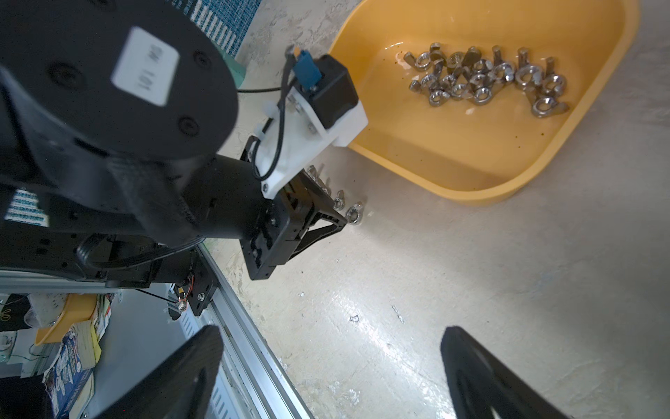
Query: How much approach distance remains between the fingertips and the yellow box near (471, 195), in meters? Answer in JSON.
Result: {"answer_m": 0.086}
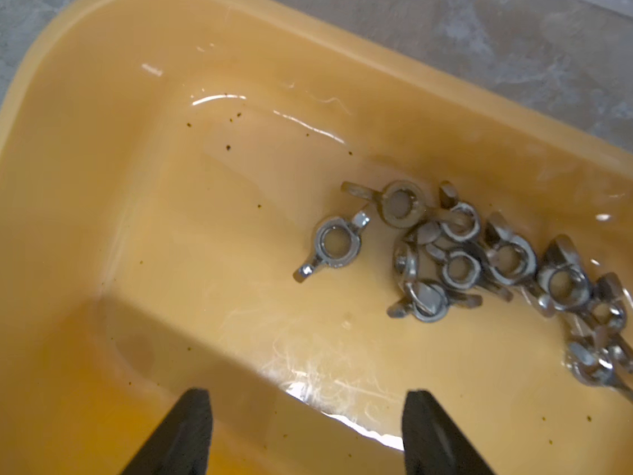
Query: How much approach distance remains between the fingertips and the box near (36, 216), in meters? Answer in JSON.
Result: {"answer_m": 0.053}
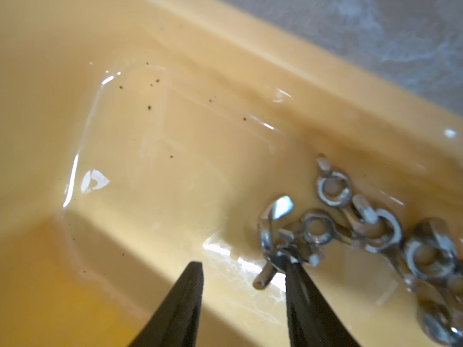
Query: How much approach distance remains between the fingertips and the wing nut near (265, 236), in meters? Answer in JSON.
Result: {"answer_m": 0.016}
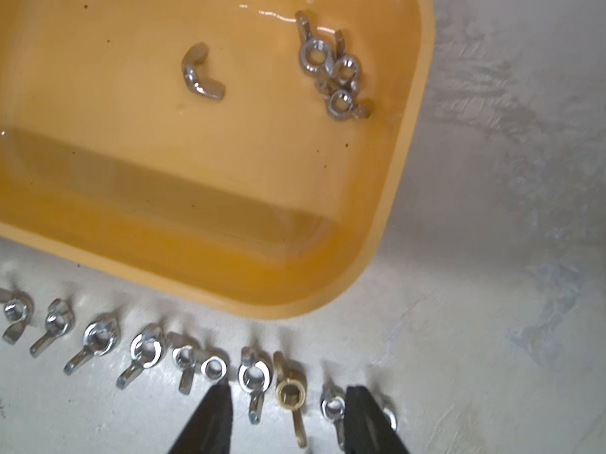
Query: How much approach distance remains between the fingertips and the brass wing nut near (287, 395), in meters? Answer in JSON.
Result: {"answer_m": 0.074}
